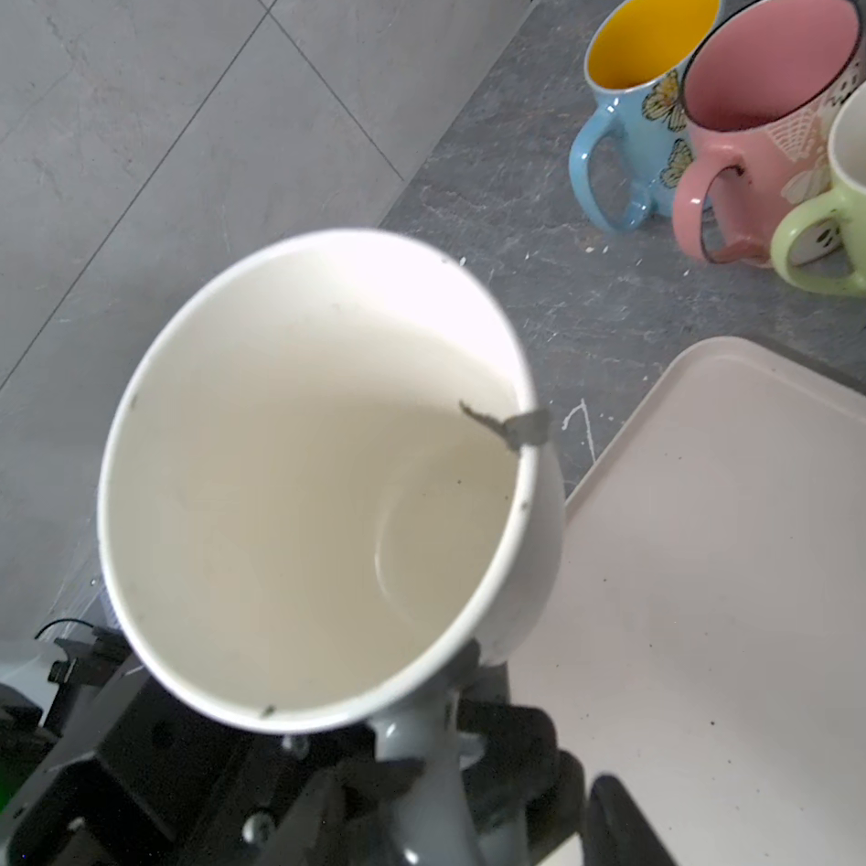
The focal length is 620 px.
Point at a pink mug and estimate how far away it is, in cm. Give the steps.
Position in the image: (774, 73)
Opposite edges: (684, 98), (825, 142)
Span in the image = sqrt((825 - 684)^2 + (142 - 98)^2) = 148 px
Real span: about 7.9 cm
Depth = focal length * real span / span in the image = 620 * 7.9 / 148 = 33.1 cm
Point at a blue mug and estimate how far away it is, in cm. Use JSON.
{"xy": [646, 43], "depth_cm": 41.0}
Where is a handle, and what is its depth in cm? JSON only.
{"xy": [604, 122], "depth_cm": 38.6}
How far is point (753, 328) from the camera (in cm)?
39.4
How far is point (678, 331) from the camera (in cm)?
42.1
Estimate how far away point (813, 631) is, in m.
0.32
